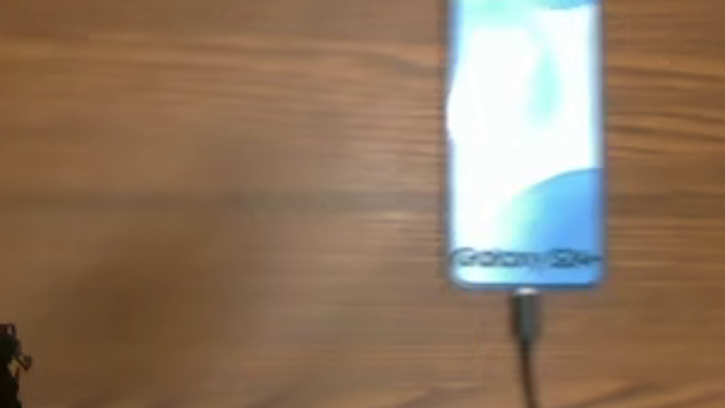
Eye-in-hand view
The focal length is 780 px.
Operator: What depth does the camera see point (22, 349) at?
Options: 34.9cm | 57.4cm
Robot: 34.9cm
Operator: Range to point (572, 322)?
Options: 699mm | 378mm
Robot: 378mm
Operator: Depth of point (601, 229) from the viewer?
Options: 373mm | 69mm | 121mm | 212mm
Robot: 373mm
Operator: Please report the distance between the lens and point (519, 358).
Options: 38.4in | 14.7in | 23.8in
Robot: 14.7in
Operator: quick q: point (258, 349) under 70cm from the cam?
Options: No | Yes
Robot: Yes
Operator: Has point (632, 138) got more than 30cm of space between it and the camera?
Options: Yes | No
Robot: Yes
